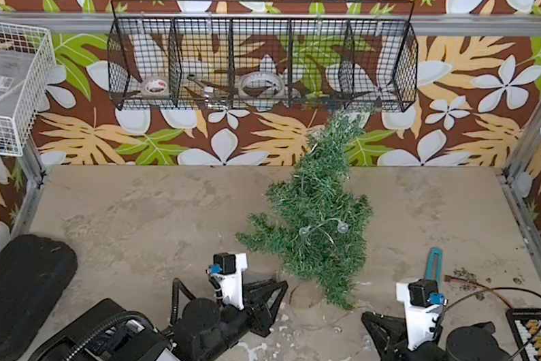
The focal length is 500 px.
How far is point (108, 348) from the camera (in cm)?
57.4
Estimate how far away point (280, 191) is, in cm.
77.1
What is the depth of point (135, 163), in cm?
126.4
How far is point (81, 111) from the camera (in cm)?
113.5
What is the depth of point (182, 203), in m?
1.175
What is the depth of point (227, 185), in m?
1.214
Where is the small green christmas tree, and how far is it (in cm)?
(315, 230), 78.4 cm
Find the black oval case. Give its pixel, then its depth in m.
(5, 311), 0.911 m
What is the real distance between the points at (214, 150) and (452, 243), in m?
0.598
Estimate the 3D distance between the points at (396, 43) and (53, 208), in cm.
83.5
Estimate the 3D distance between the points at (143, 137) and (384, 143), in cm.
58.1
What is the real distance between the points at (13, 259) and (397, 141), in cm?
89.7
